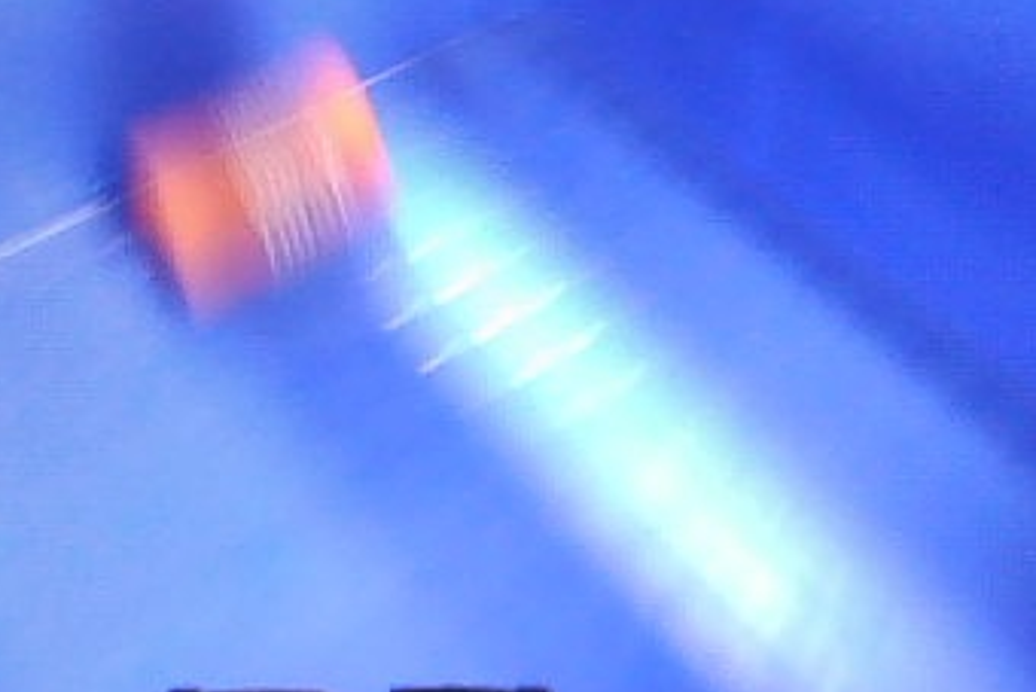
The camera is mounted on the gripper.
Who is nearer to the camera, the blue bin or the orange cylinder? the blue bin
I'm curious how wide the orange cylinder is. 91 millimetres
